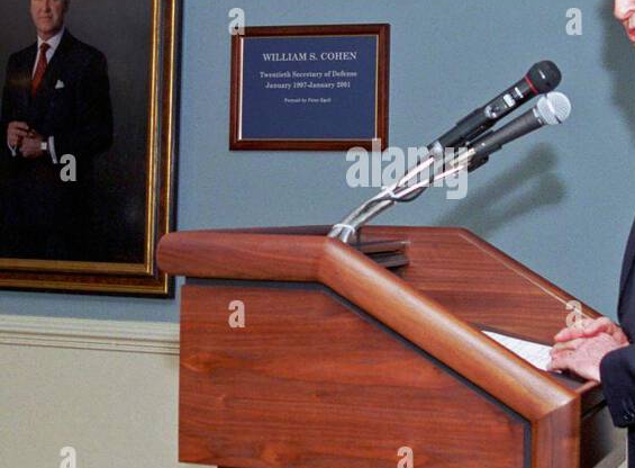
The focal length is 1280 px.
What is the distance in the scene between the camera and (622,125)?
392cm

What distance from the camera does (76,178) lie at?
15.2 ft

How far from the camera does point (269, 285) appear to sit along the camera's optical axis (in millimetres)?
1770

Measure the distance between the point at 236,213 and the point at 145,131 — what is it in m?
0.45

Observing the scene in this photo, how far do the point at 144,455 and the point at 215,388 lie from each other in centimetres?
281

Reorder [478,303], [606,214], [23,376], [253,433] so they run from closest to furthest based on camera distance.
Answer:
[253,433] → [478,303] → [606,214] → [23,376]

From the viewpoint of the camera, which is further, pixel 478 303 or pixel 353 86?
pixel 353 86

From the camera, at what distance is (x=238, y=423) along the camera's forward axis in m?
1.79

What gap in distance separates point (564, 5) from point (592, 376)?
8.05 feet

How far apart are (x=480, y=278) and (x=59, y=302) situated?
8.93 ft

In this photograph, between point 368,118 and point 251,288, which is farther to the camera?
point 368,118

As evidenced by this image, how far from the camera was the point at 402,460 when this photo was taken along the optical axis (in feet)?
5.49

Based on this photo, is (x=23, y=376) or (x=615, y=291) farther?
(x=23, y=376)

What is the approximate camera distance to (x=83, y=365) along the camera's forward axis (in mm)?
4609

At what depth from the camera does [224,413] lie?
180cm

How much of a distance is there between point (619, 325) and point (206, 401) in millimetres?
616

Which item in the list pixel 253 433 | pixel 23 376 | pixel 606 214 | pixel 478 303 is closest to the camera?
pixel 253 433

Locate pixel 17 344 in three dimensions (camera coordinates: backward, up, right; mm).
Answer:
(-4708, -399, -1078)

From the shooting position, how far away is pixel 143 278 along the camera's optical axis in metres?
4.50

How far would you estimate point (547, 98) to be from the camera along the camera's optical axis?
79.5 inches

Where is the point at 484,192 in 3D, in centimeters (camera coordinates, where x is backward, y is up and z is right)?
(-409, 13, 54)

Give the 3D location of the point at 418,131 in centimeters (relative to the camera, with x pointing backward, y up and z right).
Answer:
(-417, 34, 33)

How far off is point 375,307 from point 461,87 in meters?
2.53
